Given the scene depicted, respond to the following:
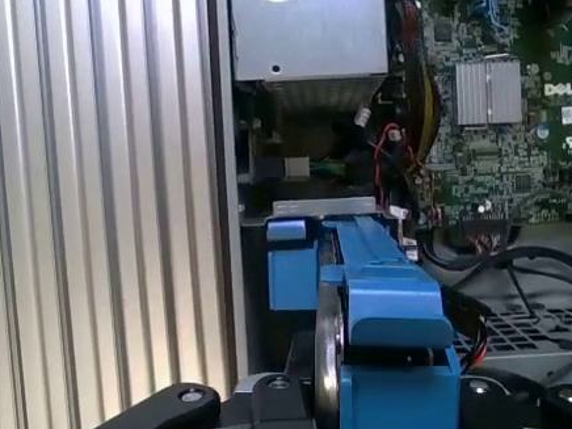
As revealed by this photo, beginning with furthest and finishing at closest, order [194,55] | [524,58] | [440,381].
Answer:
[194,55] → [524,58] → [440,381]

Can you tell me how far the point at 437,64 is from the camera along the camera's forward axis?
347 mm

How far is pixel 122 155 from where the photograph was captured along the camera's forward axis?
0.382 metres

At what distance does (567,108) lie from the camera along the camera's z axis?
344 mm

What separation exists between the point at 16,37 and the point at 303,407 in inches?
14.98

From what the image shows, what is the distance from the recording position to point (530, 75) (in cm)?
34.5

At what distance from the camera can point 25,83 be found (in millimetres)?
381

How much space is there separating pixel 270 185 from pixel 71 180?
0.197m

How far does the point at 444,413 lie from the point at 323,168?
0.203 meters

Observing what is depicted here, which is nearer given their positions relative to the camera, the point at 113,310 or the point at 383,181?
the point at 383,181

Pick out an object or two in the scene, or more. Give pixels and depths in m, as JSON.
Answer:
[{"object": "blue carrier", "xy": [385, 386], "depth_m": 0.100}]

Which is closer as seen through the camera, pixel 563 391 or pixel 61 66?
pixel 563 391

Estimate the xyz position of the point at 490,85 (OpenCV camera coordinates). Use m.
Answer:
(0.139, -0.088, 0.343)

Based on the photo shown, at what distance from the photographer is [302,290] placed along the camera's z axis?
22.7cm

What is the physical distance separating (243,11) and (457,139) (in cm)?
19.9

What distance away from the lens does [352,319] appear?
0.102 metres

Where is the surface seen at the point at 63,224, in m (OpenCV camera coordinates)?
(-0.161, 0.007, 0.387)

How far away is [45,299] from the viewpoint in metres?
0.391
